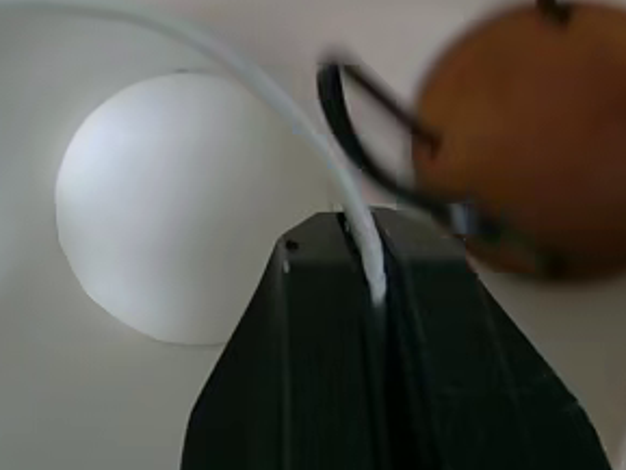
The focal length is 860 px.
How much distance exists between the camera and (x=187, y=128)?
0.468 feet

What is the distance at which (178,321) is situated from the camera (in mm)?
153

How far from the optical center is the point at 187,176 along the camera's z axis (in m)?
0.144

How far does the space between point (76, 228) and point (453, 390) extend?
3.94 inches

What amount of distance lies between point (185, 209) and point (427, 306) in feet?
0.263

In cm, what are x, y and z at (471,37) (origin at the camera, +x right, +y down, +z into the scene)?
(5.7, -7.1, 30.6)

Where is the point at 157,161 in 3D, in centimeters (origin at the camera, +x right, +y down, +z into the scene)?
(-2.7, -1.3, 14.4)

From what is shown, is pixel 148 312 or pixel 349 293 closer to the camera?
pixel 349 293

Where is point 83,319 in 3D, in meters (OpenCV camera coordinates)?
(-0.041, 0.015, 0.151)

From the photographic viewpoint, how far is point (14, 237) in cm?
14.0

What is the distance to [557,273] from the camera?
0.961 ft

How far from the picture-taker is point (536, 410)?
6.6 centimetres

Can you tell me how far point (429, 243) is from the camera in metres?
0.081

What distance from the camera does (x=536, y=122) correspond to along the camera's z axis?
296 mm

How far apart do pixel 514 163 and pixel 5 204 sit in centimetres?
20.2

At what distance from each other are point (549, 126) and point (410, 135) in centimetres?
4.9

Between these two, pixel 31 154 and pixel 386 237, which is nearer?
pixel 386 237

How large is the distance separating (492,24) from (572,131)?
4.8 centimetres

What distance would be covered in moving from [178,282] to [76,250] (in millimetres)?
20

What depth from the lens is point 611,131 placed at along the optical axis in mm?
287
